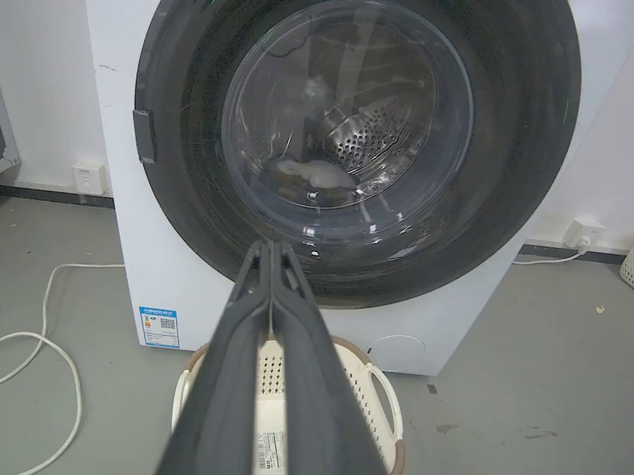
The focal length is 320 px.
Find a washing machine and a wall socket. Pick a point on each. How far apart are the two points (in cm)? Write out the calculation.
Washing machine: pixel (346, 127), depth ~ 44.1 cm
Wall socket: pixel (584, 228), depth ~ 104.2 cm
Gap across the image ~ 94.8 cm
Depth gap = 104.2 - 44.1 = 60.1 cm
Total distance = sqrt(gap across the image**2 + depth gap**2) = sqrt(94.8**2 + 60.1**2) = 112.2 cm
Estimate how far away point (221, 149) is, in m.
0.435
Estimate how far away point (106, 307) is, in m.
0.765
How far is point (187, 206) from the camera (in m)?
0.440
